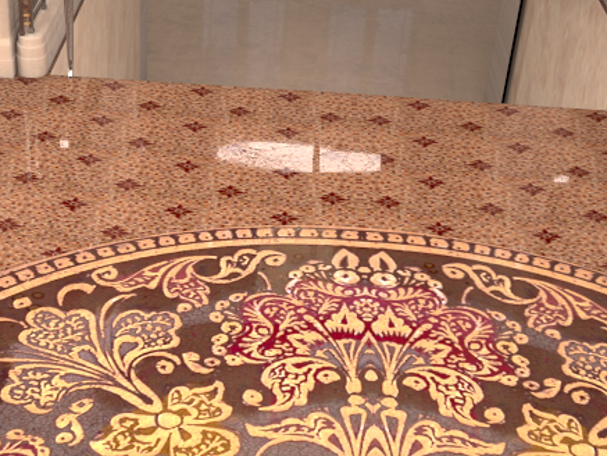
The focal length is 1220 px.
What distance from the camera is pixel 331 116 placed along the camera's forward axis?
25.6 ft

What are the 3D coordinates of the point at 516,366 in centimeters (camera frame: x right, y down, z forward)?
(96, 63, 557)

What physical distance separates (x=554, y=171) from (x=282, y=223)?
5.84 feet

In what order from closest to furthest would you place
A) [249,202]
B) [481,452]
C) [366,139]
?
[481,452]
[249,202]
[366,139]

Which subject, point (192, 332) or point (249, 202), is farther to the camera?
point (249, 202)

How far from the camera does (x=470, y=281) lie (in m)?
6.19

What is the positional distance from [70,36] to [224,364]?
3.30 metres

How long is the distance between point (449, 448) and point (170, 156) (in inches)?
113

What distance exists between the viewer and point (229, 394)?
5.21 m

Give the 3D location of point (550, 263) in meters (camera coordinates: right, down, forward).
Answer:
(1.26, 0.19, 6.41)

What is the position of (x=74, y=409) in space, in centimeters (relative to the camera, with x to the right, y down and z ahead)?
(-96, 76, 503)

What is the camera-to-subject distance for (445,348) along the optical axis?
18.6ft

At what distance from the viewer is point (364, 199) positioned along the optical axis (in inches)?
270

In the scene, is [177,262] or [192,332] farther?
[177,262]

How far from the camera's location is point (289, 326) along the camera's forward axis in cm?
571

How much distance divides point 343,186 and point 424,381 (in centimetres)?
183

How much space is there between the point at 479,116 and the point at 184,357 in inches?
129

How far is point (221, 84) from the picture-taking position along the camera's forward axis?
15.8m

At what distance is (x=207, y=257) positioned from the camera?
619 centimetres

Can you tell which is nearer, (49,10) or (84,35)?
(49,10)

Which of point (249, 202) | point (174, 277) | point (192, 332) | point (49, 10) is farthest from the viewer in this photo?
point (49, 10)

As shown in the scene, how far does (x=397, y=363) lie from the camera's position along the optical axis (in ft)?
18.1

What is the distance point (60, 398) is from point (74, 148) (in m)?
2.40
